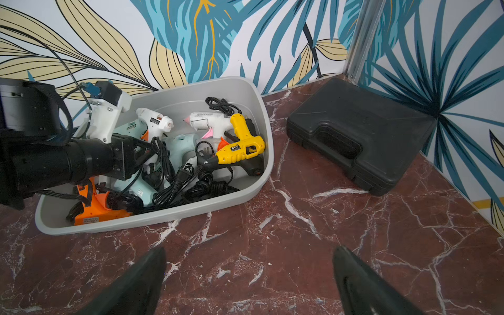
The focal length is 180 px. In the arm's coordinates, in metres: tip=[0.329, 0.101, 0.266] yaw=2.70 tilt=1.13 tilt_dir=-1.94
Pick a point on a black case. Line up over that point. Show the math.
Black case: pixel (360, 131)
Where the gripper would land: (272, 287)
Offset right in the picture ≈ 0.197 m
Offset up in the picture ≈ 0.235 m
Picture right, in the arm's axes = (cos(yaw), sin(yaw)) = (cos(2.70), sin(2.70)) = (-0.904, 0.427)
Picture up, in the arm's axes = (-sin(yaw), cos(yaw)) = (-0.427, -0.904)
Move = offset right × picture right + offset up × picture up = 0.197 × (-0.904, 0.427) + 0.235 × (-0.427, -0.904) = (-0.278, -0.128) m
Target = tip + move = (0.329, 0.101) + (-0.278, -0.128) = (0.051, -0.027) m
Length of the move = √((-0.278)² + (-0.128)²) = 0.306 m
Lined up already (within 0.02 m)? 0.306 ≥ 0.02, so no
